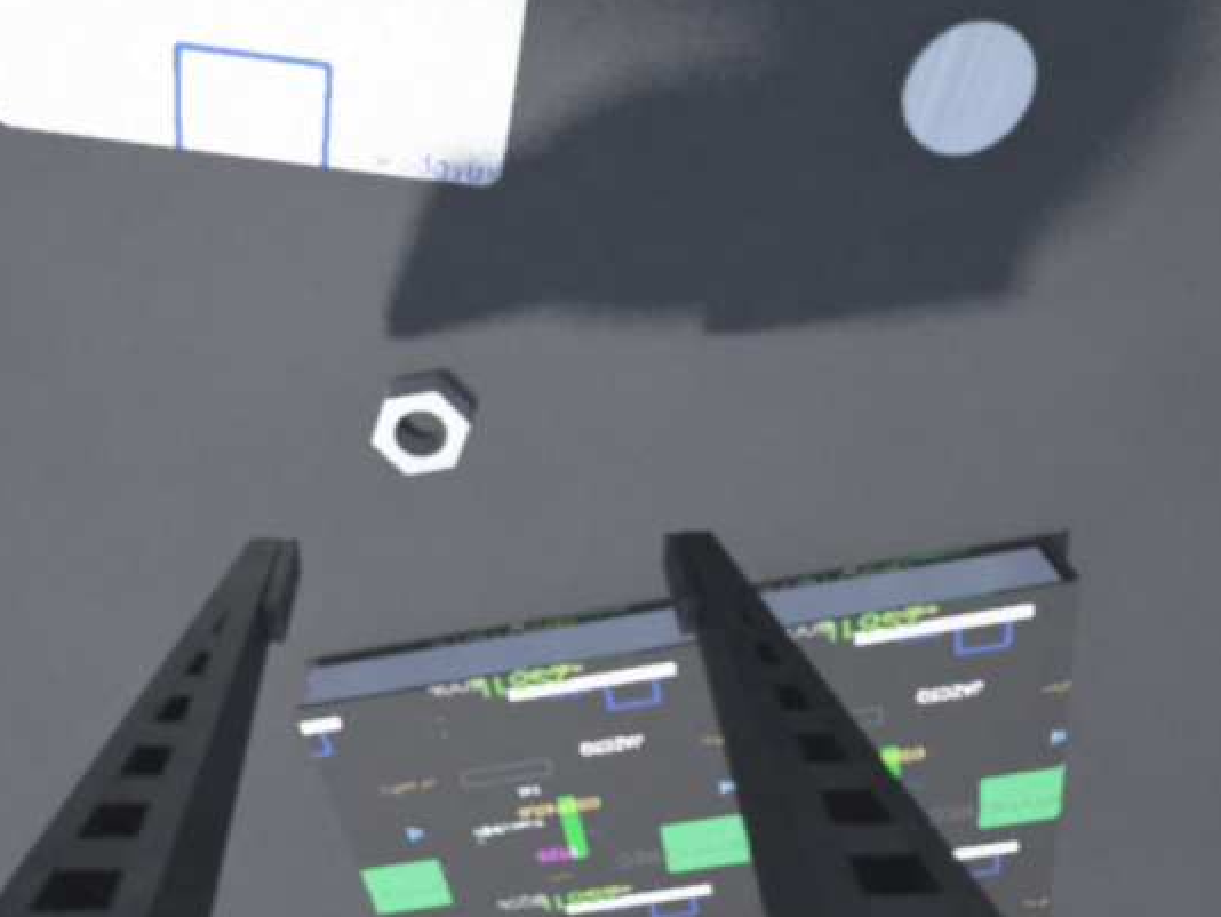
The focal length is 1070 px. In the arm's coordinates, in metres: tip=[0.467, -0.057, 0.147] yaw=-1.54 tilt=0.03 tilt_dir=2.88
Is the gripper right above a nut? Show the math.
Nut: at (421, 447)
Going straight down, the gripper lands at: (481, 359)
Error right in the image ≈ -0.012 m
Error up in the image ≈ -0.017 m
Image right, in the arm's axes = (cos(yaw), sin(yaw)) = (cos(-1.54), sin(-1.54)) = (0.031, -1.000)
Image up, in the arm's axes = (-sin(yaw), cos(yaw)) = (1.000, 0.031)
Move = error right × image right + error up × image up = -0.012 × (0.031, -1.000) + (-0.017) × (1.000, 0.031) = (-0.017, 0.011) m
Goal = tip + move = (0.467, -0.057) + (-0.017, 0.011) = (0.450, -0.046) m
Length of the move = √((-0.017)² + 0.011²) = 0.02025 m
Lined up (within 0.02 m)? 0.02025 ≥ 0.02, so no
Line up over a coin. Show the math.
Coin: at (968, 88)
Going straight down, the gripper lands at: (481, 359)
Error right in the image ≈ 0.082 m
Error up in the image ≈ 0.050 m
Image right, in the arm's axes = (cos(yaw), sin(yaw)) = (cos(-1.54), sin(-1.54)) = (0.031, -1.000)
Image up, in the arm's axes = (-sin(yaw), cos(yaw)) = (1.000, 0.031)
Move = error right × image right + error up × image up = 0.082 × (0.031, -1.000) + 0.050 × (1.000, 0.031) = (0.053, -0.080) m
Goal = tip + move = (0.467, -0.057) + (0.053, -0.080) = (0.520, -0.137) m
Length of the move = √(0.053² + (-0.080)²) = 0.096 m
Lined up before the move (within 0.02 m)? 0.096 ≥ 0.02, so no
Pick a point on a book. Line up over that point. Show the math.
Book: at (618, 810)
Going straight down, the gripper lands at: (481, 359)
Error right in the image ≈ 0.031 m
Error up in the image ≈ -0.108 m
Image right, in the arm's axes = (cos(yaw), sin(yaw)) = (cos(-1.54), sin(-1.54)) = (0.031, -1.000)
Image up, in the arm's axes = (-sin(yaw), cos(yaw)) = (1.000, 0.031)
Move = error right × image right + error up × image up = 0.031 × (0.031, -1.000) + (-0.108) × (1.000, 0.031) = (-0.107, -0.034) m
Goal = tip + move = (0.467, -0.057) + (-0.107, -0.034) = (0.360, -0.091) m
Length of the move = √((-0.107)² + (-0.034)²) = 0.112 m
Lined up before the move (within 0.02 m)? 0.112 ≥ 0.02, so no
